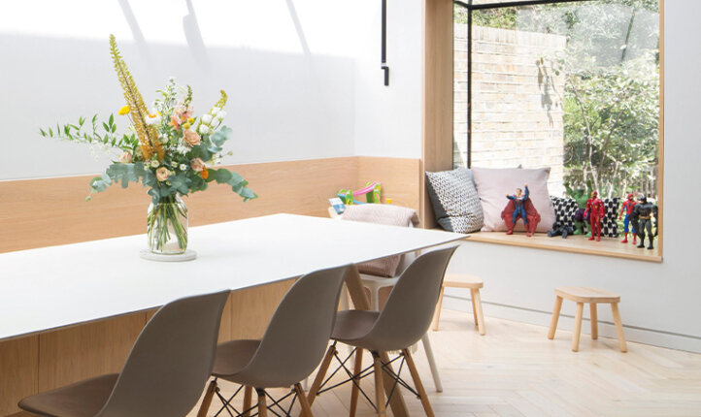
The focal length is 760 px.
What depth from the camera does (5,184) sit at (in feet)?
11.7

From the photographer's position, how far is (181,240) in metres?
2.87

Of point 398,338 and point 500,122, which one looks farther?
point 500,122

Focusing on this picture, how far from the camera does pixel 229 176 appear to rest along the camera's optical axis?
9.64 feet

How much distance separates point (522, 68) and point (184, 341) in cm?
416

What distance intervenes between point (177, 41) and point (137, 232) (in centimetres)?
115

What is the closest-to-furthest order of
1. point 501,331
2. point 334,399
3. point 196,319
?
point 196,319 → point 334,399 → point 501,331

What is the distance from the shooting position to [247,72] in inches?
193

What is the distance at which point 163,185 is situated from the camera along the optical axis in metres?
2.86

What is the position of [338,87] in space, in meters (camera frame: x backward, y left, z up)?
(-5.67, 0.09, 0.90)

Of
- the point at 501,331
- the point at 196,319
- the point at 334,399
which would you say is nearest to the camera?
the point at 196,319

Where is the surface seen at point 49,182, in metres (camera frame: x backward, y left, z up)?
(-3.77, 1.50, 0.13)

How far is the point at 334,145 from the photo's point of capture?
5.66m

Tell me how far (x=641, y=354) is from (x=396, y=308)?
2.22 m

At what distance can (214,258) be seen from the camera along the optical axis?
285 centimetres

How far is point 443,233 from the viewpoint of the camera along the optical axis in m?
3.46

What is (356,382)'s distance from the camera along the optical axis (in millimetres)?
3172

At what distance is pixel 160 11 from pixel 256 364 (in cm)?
265

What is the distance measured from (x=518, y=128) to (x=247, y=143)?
206 cm

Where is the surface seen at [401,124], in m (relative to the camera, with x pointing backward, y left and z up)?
(-5.58, -0.37, 0.62)

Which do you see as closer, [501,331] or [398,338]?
[398,338]

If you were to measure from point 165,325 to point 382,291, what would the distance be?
8.82 feet

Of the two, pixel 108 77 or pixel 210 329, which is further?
pixel 108 77
